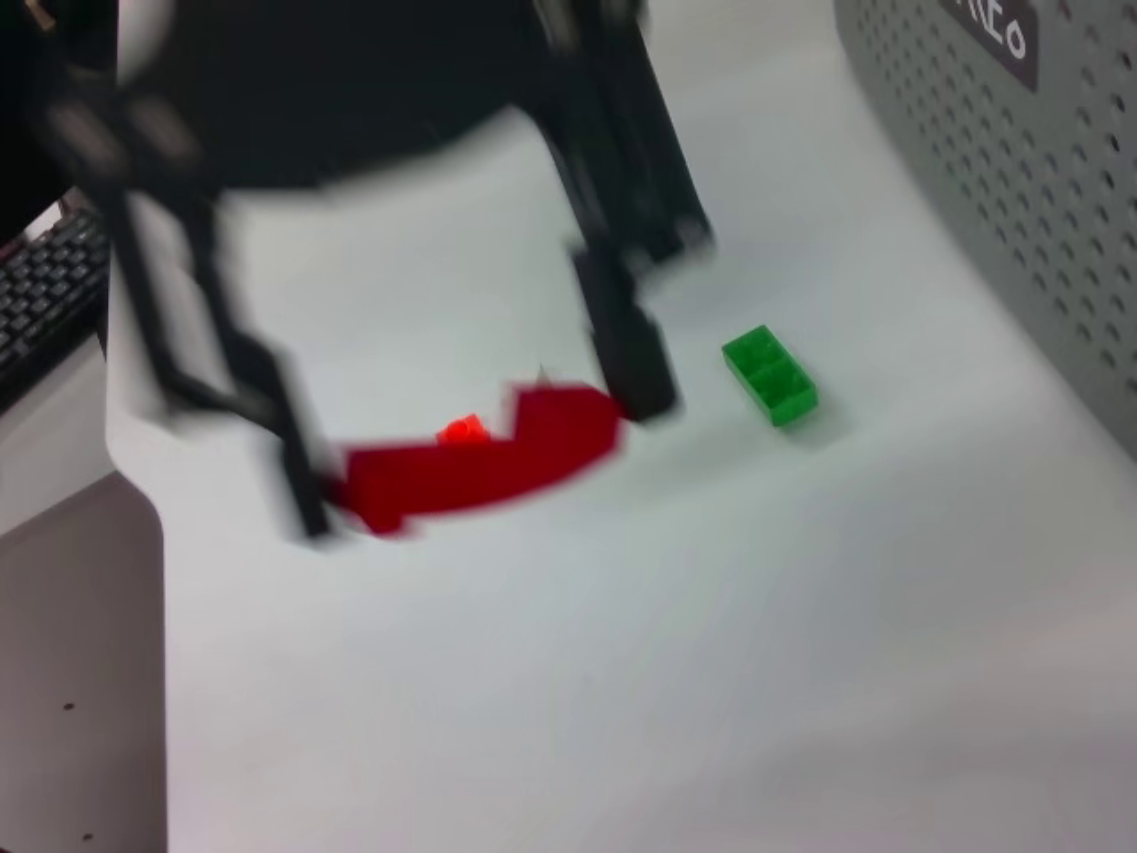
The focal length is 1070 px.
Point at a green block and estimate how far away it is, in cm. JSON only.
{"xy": [768, 372], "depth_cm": 32.7}
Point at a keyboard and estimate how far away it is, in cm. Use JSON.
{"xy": [54, 283], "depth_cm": 79.2}
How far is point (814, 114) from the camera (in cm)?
40.6
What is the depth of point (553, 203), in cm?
42.1
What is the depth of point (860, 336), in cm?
33.9
